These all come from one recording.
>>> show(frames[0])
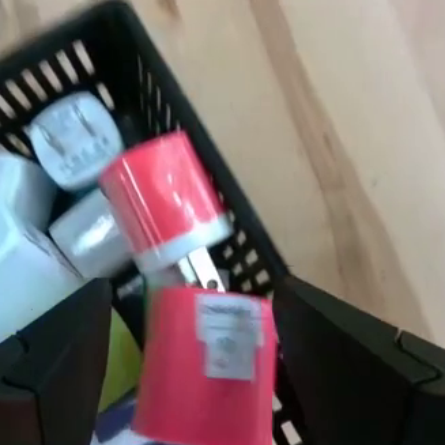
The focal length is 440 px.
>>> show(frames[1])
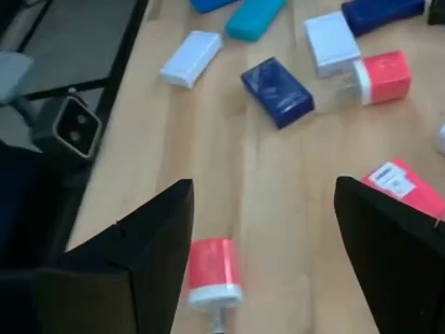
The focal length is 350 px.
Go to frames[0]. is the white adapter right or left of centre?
left
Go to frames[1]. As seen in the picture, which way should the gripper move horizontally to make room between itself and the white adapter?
left
